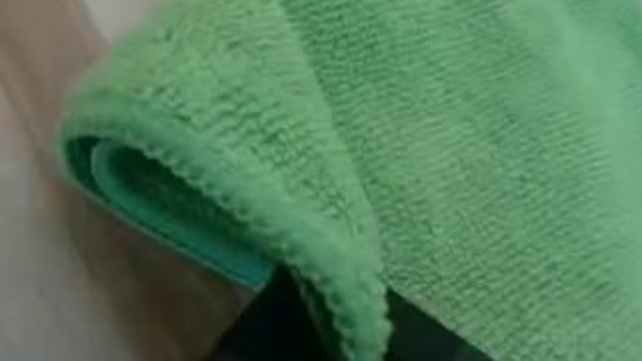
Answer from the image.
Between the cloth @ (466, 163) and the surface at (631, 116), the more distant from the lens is the surface at (631, 116).
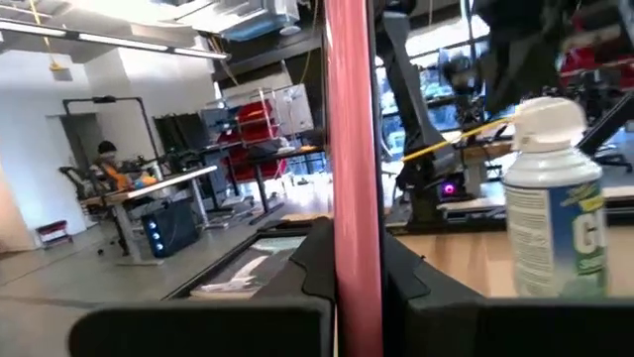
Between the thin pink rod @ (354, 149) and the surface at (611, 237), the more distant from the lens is the surface at (611, 237).
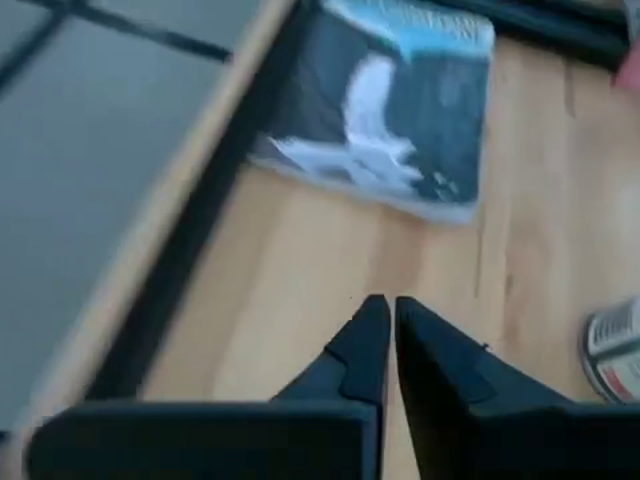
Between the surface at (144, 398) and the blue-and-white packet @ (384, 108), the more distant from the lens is the blue-and-white packet @ (384, 108).
